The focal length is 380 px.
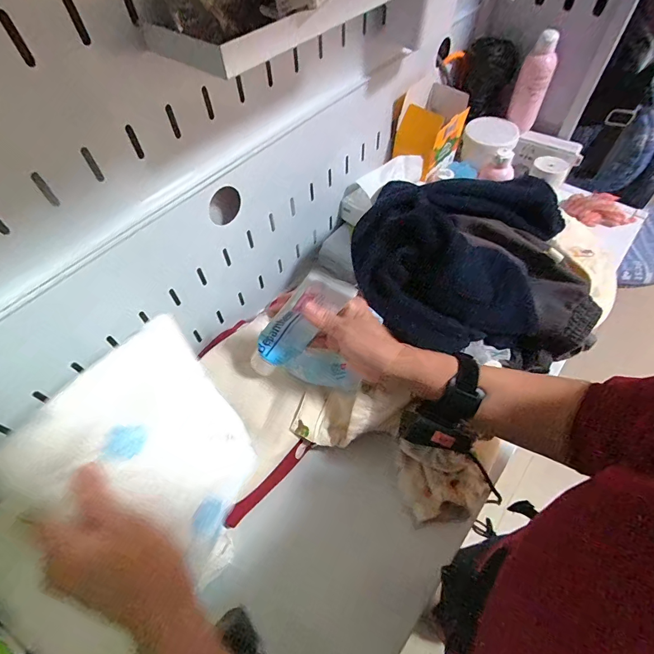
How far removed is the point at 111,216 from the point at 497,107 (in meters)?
0.66

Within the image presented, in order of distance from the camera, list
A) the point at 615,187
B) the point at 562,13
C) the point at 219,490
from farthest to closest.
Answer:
the point at 615,187
the point at 562,13
the point at 219,490

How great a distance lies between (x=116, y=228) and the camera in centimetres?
39.3

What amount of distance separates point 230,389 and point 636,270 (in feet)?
3.76

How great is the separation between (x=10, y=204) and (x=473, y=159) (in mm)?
664

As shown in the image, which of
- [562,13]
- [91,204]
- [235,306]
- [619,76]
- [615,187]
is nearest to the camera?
[91,204]

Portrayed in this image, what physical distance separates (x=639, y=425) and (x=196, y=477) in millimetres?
382

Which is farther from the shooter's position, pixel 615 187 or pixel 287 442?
pixel 615 187

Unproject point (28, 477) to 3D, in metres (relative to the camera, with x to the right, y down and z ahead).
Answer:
(-0.179, 0.090, 0.229)

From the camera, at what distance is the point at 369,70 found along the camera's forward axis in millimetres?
508

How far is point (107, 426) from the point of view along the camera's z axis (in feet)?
0.88

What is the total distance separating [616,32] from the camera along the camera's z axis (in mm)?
662

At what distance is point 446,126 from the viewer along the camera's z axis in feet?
1.93

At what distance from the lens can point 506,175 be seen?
0.60 metres

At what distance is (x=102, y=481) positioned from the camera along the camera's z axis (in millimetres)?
262

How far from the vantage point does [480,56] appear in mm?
630

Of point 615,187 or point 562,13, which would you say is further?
point 615,187

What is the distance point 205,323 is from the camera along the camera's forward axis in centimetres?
51.5

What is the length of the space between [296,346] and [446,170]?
1.309 feet

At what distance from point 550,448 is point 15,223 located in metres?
0.53

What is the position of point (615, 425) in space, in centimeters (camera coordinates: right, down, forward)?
(25.6, 8.7, 34.0)

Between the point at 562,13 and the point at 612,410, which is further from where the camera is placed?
the point at 562,13

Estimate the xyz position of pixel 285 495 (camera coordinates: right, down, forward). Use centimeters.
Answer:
(-5.6, 22.7, 51.4)
